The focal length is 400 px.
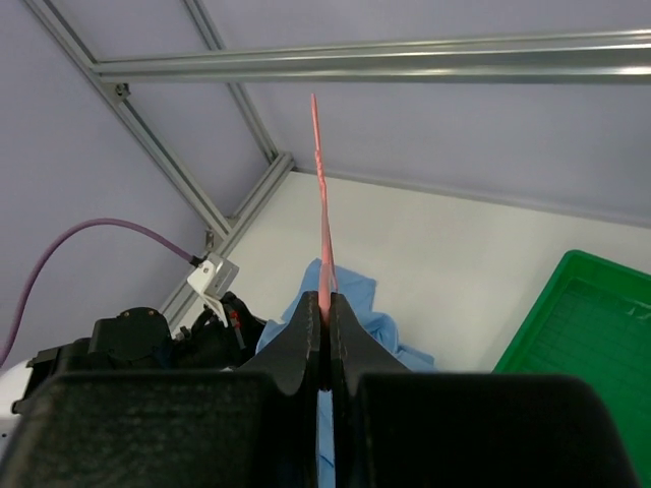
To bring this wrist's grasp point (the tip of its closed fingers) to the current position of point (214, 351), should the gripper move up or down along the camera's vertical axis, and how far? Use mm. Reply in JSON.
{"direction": "down", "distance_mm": 95}

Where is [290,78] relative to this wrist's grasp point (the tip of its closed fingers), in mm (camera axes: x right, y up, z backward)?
(-43, 213, -304)

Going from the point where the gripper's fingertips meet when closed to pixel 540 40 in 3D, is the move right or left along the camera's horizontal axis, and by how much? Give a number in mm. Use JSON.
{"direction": "right", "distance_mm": 167}

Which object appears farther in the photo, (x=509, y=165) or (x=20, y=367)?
(x=509, y=165)

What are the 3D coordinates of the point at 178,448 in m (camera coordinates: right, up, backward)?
(-0.011, -0.015, -0.030)

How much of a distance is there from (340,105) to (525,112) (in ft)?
1.258

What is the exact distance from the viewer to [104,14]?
710 mm

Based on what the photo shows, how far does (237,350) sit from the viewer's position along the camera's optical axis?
446 mm

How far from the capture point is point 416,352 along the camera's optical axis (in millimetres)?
638

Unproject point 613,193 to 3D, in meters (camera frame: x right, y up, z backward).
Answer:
(0.525, 0.101, -0.728)

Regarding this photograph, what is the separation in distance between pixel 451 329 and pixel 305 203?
50.7 centimetres

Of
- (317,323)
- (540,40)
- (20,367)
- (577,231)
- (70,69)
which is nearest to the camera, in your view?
(317,323)

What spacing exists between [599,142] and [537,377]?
2.600ft

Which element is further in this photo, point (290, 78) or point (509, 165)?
point (509, 165)

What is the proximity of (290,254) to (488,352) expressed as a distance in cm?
48.3

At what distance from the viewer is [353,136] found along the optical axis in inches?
37.30

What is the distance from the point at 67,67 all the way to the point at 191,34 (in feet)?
0.975

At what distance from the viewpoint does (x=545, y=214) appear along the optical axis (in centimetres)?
80.5

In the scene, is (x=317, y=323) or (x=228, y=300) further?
(x=228, y=300)

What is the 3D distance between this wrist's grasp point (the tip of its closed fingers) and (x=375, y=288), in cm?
67.8

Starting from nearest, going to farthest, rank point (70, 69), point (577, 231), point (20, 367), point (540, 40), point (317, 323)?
point (317, 323), point (540, 40), point (20, 367), point (70, 69), point (577, 231)

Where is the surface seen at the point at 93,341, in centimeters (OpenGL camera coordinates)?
(-22.2, -8.7, -37.0)

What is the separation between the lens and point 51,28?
1.984ft

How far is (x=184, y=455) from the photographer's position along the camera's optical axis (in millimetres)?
30

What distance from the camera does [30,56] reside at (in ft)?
1.992

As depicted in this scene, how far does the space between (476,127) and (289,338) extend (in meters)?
0.765

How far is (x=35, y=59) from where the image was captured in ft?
2.011
